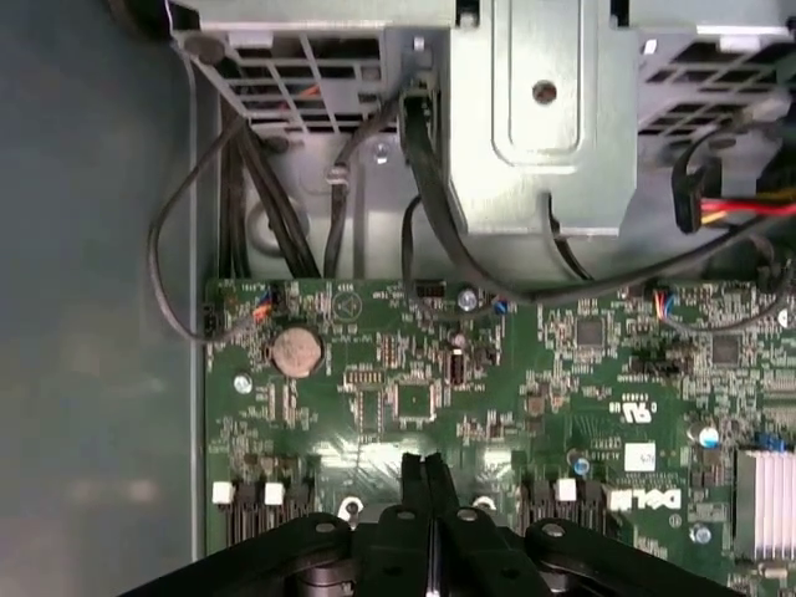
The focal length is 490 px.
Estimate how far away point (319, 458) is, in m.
0.211
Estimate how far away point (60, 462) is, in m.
0.124
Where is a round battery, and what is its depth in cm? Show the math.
Position in the image: (297, 351)
Endpoints: (278, 369), (314, 334)
Size in the image = √((314 − 278)² + (369 − 334)²) = 50 px
Real size ≈ 2.1 cm
Distance = focal length × real size ÷ size in the image = 490 × 2.1 ÷ 50 = 20.6 cm
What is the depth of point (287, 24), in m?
0.129
